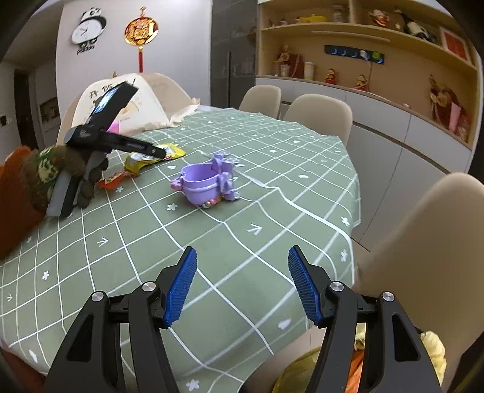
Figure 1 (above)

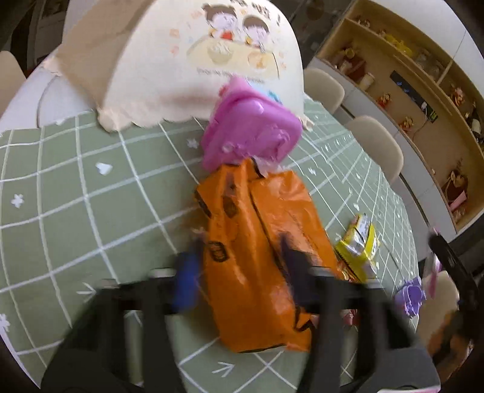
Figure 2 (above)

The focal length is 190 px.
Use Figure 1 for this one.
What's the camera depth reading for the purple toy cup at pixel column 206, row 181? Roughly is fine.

Approx. 20 centimeters

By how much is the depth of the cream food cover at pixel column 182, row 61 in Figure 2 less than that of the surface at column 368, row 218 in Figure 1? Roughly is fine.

84 centimeters

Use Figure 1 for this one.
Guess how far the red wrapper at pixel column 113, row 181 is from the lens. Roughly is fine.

Approx. 25 centimeters

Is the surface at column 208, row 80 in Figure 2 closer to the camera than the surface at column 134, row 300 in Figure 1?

Nope

